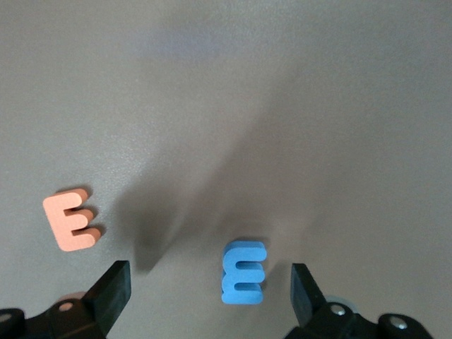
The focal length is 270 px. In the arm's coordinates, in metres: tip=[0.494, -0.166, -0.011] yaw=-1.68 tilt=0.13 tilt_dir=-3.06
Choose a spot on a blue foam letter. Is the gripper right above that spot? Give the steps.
Blue foam letter: pixel (244, 273)
Going straight down, the gripper lands at: (211, 275)
Offset right in the image ~ 0.019 m
Offset up in the image ~ 0.007 m
Image right, in the arm's axes = (cos(yaw), sin(yaw)) = (cos(-1.68), sin(-1.68)) = (-0.109, -0.994)
Image up, in the arm's axes = (-sin(yaw), cos(yaw)) = (0.994, -0.109)
Move = offset right * image right + offset up * image up = 0.019 * (-0.109, -0.994) + 0.007 * (0.994, -0.109) = (0.005, -0.020) m
Goal = tip + move = (0.494, -0.166) + (0.005, -0.020) = (0.499, -0.186) m
Distance to move = sqrt(0.005**2 + (-0.020)**2) = 0.021 m
Lined up (within 0.02 m)? 0.021 >= 0.02, so no
